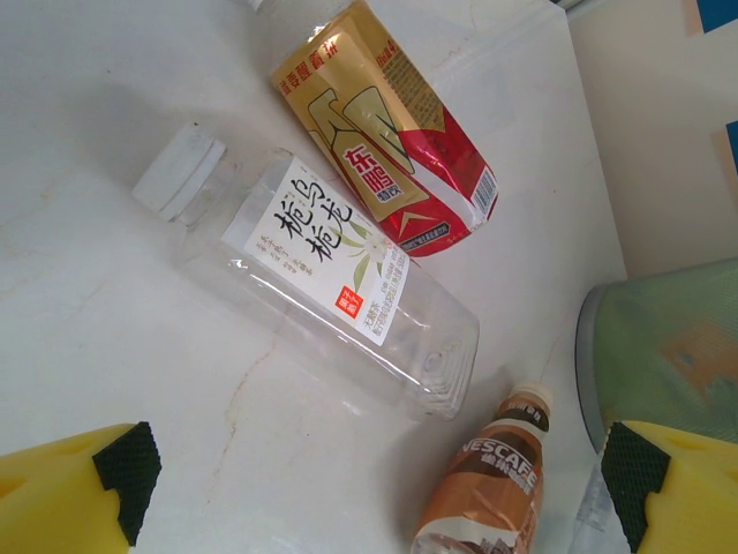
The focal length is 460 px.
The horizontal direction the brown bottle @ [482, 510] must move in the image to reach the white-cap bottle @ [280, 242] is left.
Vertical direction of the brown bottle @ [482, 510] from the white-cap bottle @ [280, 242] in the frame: down
